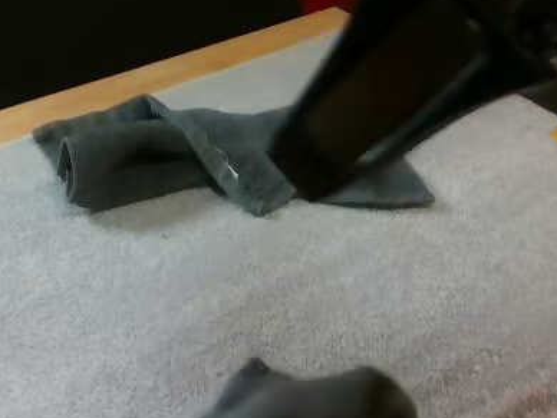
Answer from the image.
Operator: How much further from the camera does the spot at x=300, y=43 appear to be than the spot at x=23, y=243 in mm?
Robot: Around 318 millimetres, I think.
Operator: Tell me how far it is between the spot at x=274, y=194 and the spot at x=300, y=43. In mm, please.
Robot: Looks like 290 millimetres.
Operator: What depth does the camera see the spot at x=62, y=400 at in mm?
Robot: Maybe 455 millimetres.
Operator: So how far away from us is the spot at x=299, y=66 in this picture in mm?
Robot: Depth: 824 millimetres.
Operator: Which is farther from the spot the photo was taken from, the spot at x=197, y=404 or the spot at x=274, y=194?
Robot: The spot at x=274, y=194 is further.
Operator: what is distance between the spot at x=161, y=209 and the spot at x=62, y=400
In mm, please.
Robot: Estimated: 168 millimetres.
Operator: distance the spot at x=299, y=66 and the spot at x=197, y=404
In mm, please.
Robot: Roughly 436 millimetres.
